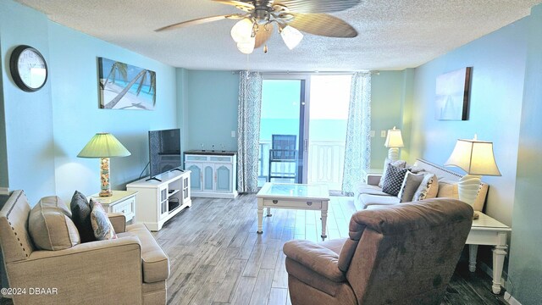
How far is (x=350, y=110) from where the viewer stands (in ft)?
19.7

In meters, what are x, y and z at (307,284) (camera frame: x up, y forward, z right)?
(-0.85, 2.22, 0.24)

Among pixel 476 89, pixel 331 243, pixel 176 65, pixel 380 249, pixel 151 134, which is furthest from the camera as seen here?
pixel 176 65

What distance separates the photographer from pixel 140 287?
2246 millimetres

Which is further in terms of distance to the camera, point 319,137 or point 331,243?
point 319,137

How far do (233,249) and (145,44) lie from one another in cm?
255

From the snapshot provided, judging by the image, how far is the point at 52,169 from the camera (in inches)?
122

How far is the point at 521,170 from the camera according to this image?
256 centimetres

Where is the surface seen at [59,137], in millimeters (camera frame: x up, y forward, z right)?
(140, 3248, -2002)

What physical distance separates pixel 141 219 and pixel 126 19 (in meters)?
2.39

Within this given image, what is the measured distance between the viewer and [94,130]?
3.80 meters

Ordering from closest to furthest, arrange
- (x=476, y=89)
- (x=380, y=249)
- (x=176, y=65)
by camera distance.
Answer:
(x=380, y=249)
(x=476, y=89)
(x=176, y=65)

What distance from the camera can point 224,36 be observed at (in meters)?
3.56

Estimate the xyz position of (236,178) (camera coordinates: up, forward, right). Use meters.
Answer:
(-0.48, 6.33, -0.63)

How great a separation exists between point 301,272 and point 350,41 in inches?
98.5

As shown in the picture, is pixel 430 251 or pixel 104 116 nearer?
pixel 430 251

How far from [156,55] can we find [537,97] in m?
4.27

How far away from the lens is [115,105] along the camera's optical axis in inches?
163

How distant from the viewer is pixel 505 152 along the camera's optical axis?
2.98 metres

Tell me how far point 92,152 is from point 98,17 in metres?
1.24

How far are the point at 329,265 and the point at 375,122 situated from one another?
4.47 meters

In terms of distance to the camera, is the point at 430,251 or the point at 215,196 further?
the point at 215,196

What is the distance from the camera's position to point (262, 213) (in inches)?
164
